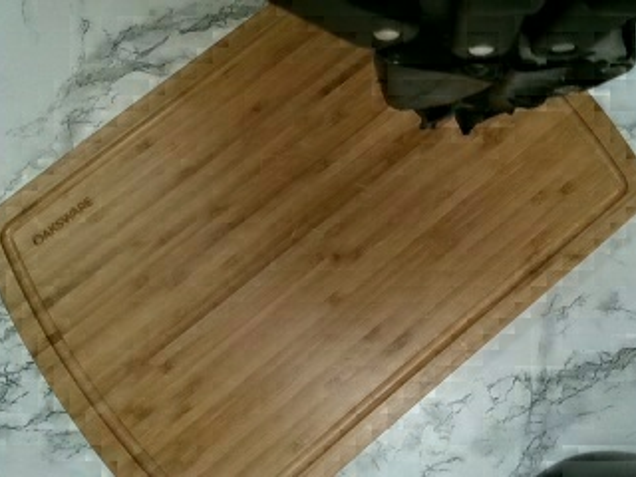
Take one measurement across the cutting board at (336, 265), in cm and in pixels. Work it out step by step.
Real size ≈ 29.7 cm
Opposite edges: (187, 66), (431, 390)
Size in pixels = √((431 - 187)² + (390 - 66)²) = 406 px
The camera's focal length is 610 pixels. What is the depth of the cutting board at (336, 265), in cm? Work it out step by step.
Distance from the camera = focal length × real size / size in pixels = 610 × 29.7 / 406 = 44.6 cm
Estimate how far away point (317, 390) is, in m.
0.41
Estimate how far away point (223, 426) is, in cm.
41.3
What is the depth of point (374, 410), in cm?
41.4
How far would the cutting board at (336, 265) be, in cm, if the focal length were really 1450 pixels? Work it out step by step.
Distance from the camera = focal length × real size / size in pixels = 1450 × 29.7 / 406 = 106.1 cm
